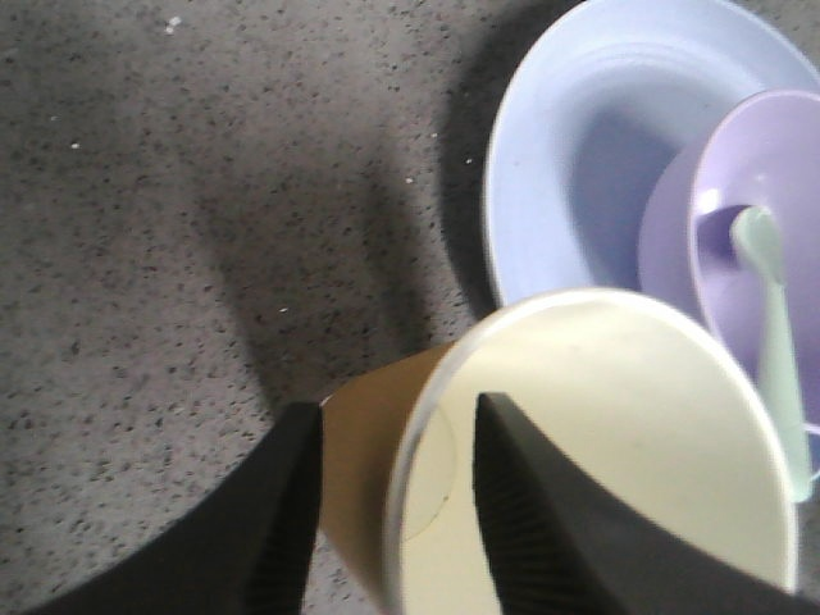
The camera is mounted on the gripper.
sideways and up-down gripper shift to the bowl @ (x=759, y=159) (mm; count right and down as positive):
[+165, -14]
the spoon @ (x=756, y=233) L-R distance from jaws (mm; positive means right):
+165
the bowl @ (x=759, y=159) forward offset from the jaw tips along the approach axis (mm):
186
